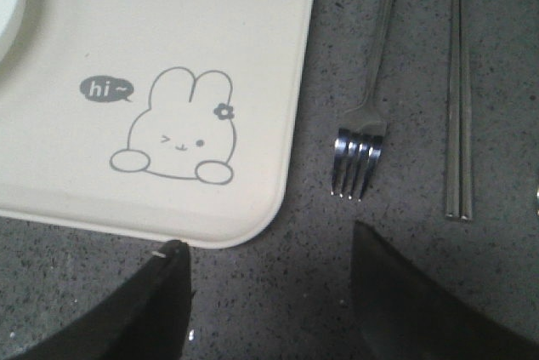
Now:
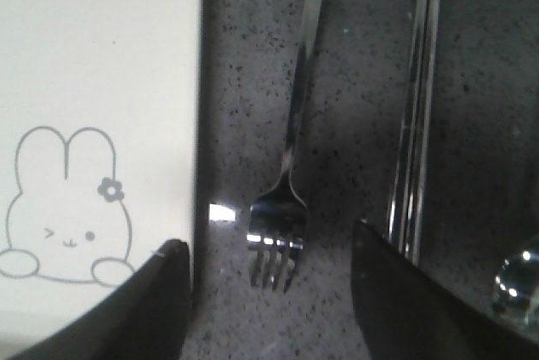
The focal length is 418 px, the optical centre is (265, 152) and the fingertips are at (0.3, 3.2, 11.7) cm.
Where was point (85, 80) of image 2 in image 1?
[219, 42]
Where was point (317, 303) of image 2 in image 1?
[388, 211]
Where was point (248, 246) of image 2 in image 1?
[333, 156]
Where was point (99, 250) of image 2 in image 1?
[206, 154]
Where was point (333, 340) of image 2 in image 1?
[403, 243]
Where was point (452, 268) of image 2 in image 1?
[501, 189]
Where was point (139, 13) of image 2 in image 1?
[264, 9]
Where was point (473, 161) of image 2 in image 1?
[504, 113]
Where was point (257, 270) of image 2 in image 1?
[338, 170]
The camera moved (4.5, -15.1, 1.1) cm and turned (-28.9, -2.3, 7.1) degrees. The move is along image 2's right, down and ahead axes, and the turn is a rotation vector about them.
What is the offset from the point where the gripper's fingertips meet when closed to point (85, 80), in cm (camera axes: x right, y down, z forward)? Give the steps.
Same point in image 1: (219, 42)
Lens distortion: small
Without the rotation = (219, 42) rotated by (28.9, 2.3, -7.1) degrees = (190, -235)
Shift in y = -235 − 80 = -315 px
Pixels from centre = -235 − 152 = -387 px
Depth = (focal length × move down − pixels from centre × move ahead) ÷ shift = (418 × (-15.1) − (-387) × 1.1) ÷ (-315) = (-6311.8 − (-425.7)) ÷ (-315) = -5886.1 ÷ (-315) = 18.7 cm
Right of the camera = (x − centre x) × depth ÷ focal length = (85 − 265) × 18.7 ÷ 418 = -8.1 cm
Down from the camera = (y − centre y) × depth ÷ focal length = (80 − 152) × 18.7 ÷ 418 = -3.2 cm
Offset = (right, down, depth) − fingertips = (-8.1, -3.2, 18.7) − (0.3, 3.2, 11.7) = (-8.4, -6.4, 7.0) cm
Between the fingers? no
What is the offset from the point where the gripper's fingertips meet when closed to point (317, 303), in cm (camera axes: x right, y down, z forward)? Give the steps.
Same point in image 1: (388, 211)
Lens distortion: small
Without the rotation = (388, 211) rotated by (28.9, 2.3, -7.1) degrees = (409, -26)
Shift in y = -26 − 303 = -329 px
Pixels from centre = -26 − 152 = -178 px
Depth = (focal length × move down − pixels from centre × move ahead) ÷ shift = (418 × (-15.1) − (-178) × 1.1) ÷ (-329) = (-6311.8 − (-195.8)) ÷ (-329) = -6116 ÷ (-329) = 18.6 cm
Right of the camera = (x − centre x) × depth ÷ focal length = (317 − 265) × 18.6 ÷ 418 = 2.3 cm
Down from the camera = (y − centre y) × depth ÷ focal length = (303 − 152) × 18.6 ÷ 418 = 6.7 cm
Offset = (right, down, depth) − fingertips = (2.3, 6.7, 18.6) − (0.3, 3.2, 11.7) = (2.0, 3.5, 6.9) cm
Between the fingers? no
